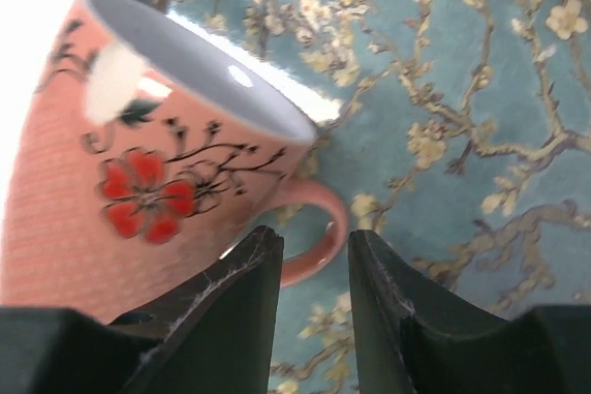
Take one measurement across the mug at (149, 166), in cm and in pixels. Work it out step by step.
Physical size ≈ 10.9 cm
Edges: (21, 141), (342, 205)
Size in pixels = √((342 − 21)² + (205 − 141)²) = 327 px
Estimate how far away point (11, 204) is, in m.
0.129
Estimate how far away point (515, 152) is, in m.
0.182
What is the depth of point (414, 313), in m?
0.078
